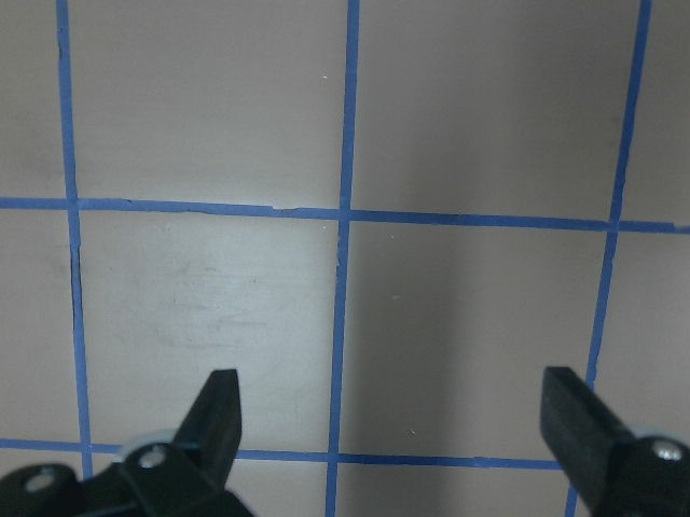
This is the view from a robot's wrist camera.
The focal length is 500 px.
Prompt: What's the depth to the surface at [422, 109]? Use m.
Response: approximately 0.428 metres

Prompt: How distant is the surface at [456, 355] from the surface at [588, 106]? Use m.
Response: approximately 0.248 metres

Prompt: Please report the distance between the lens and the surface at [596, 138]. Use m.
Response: approximately 0.434 metres

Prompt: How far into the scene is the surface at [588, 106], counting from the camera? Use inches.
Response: approximately 16.9 inches

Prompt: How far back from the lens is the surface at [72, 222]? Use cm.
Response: approximately 44.5 centimetres

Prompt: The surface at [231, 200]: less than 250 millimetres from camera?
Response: no

